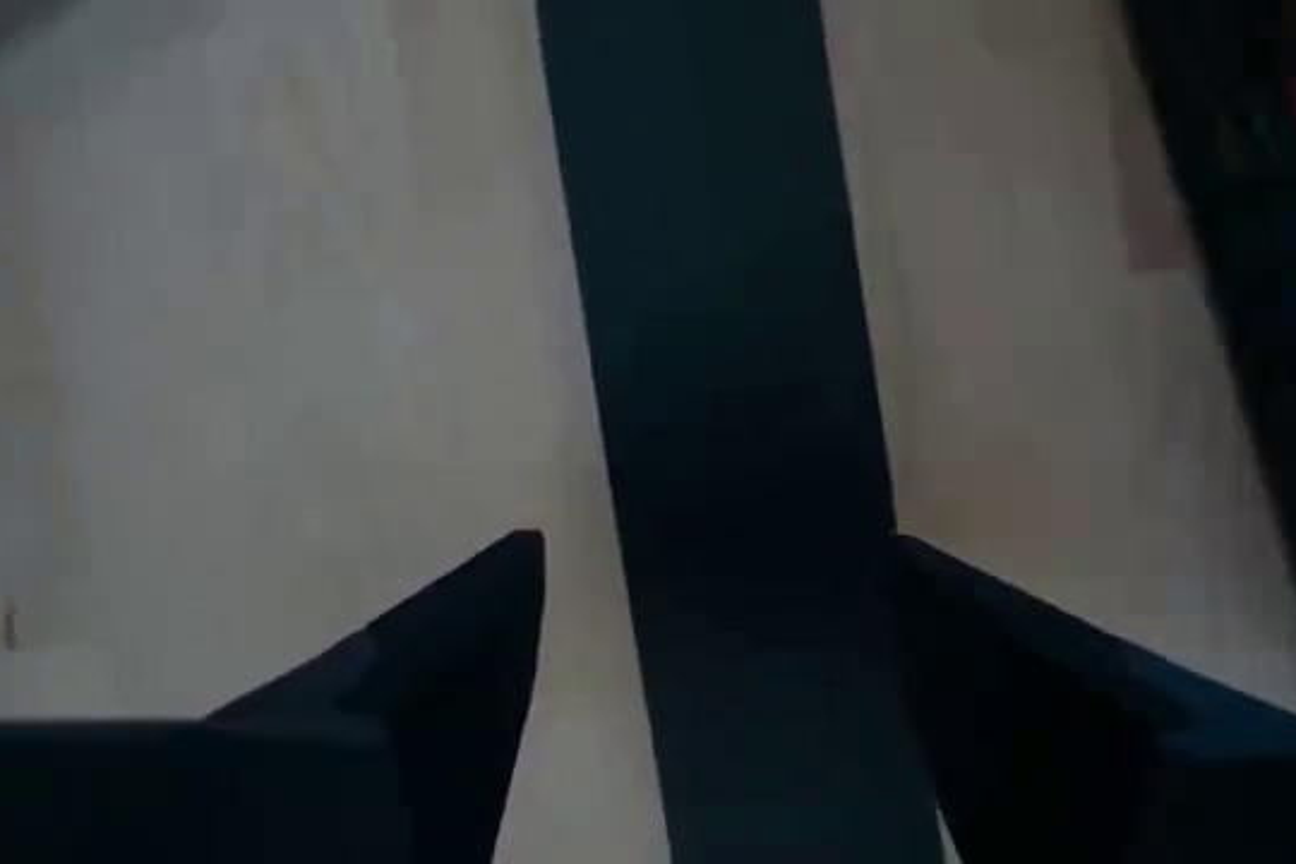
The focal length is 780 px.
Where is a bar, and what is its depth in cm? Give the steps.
Location: (714, 387)
Edges: (609, 451), (877, 411)
Size in pixels = √((877 − 609)² + (451 − 411)²) = 271 px
True size ≈ 5.1 cm
Depth = focal length × true size / size in pixels = 780 × 5.1 / 271 = 14.7 cm
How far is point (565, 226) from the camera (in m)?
0.15
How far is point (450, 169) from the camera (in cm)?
15.4
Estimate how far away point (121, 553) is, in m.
0.17
